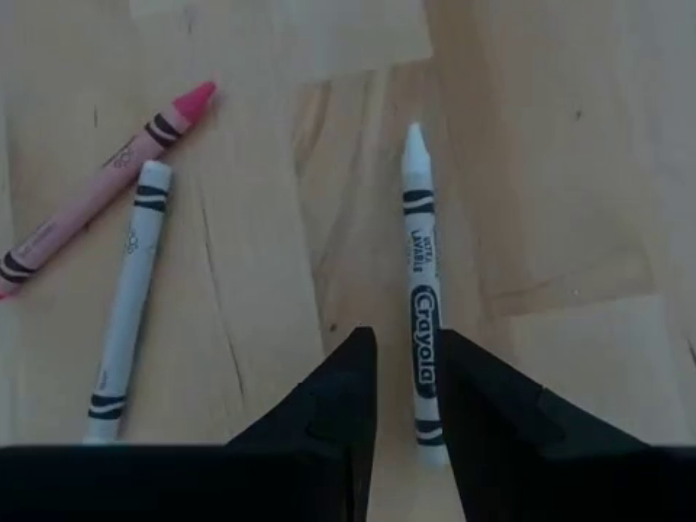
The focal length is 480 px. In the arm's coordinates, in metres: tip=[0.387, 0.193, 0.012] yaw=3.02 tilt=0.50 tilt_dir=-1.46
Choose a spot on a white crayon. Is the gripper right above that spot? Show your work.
White crayon: at (421, 334)
Where the gripper would land: (412, 341)
Offset right in the image ≈ 0.003 m
Offset up in the image ≈ 0.002 m
Image right, in the arm's axes = (cos(yaw), sin(yaw)) = (cos(3.02), sin(3.02)) = (-0.993, 0.121)
Image up, in the arm's axes = (-sin(yaw), cos(yaw)) = (-0.121, -0.993)
Move = offset right × image right + offset up × image up = 0.003 × (-0.993, 0.121) + 0.002 × (-0.121, -0.993) = (-0.003, -0.002) m
Goal = tip + move = (0.387, 0.193) + (-0.003, -0.002) = (0.384, 0.191) m
Length of the move = √((-0.003)² + (-0.002)²) = 0.004 m
Lined up (within 0.02 m)? 0.004 < 0.02, so yes
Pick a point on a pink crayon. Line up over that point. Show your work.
Pink crayon: at (93, 189)
Where the gripper would land: (412, 341)
Offset right in the image ≈ -0.095 m
Offset up in the image ≈ 0.045 m
Image right, in the arm's axes = (cos(yaw), sin(yaw)) = (cos(3.02), sin(3.02)) = (-0.993, 0.121)
Image up, in the arm's axes = (-sin(yaw), cos(yaw)) = (-0.121, -0.993)
Move = offset right × image right + offset up × image up = -0.095 × (-0.993, 0.121) + 0.045 × (-0.121, -0.993) = (0.089, -0.056) m
Goal = tip + move = (0.387, 0.193) + (0.089, -0.056) = (0.476, 0.137) m
Length of the move = √(0.089² + (-0.056)²) = 0.105 m
Lined up before moving (within 0.02 m)? 0.105 ≥ 0.02, so no
